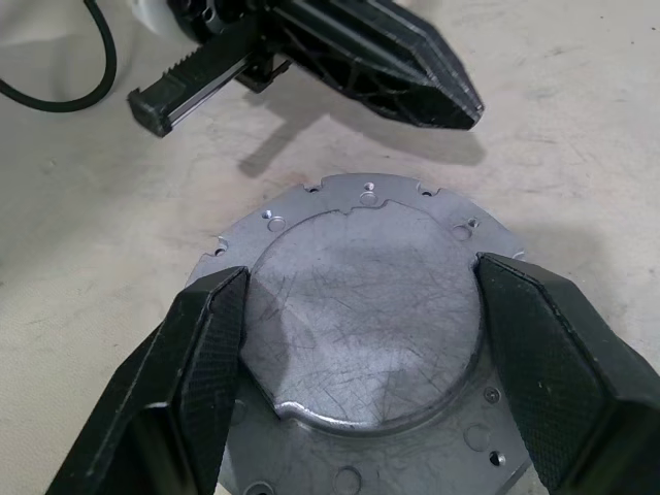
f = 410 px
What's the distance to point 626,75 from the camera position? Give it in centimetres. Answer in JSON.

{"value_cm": 16.7}

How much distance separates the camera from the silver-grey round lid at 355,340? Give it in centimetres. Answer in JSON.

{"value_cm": 9.4}

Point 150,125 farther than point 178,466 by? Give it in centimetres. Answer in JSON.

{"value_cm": 4.5}

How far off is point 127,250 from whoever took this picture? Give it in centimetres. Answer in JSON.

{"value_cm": 14.4}

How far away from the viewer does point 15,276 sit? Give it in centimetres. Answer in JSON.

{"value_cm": 14.2}

